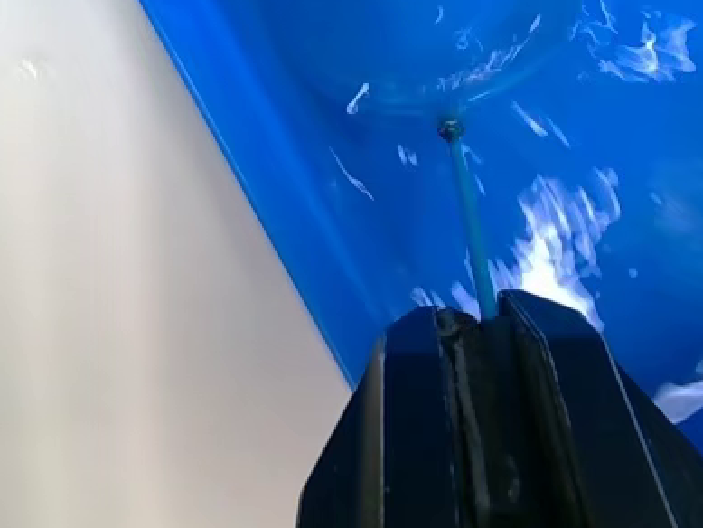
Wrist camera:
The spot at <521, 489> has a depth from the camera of 61 millimeters.
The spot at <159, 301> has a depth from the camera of 199 millimeters.
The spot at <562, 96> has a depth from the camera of 169 millimeters.
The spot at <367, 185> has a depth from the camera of 172 millimeters.
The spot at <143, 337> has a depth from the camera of 199 millimeters.
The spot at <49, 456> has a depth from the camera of 200 millimeters.
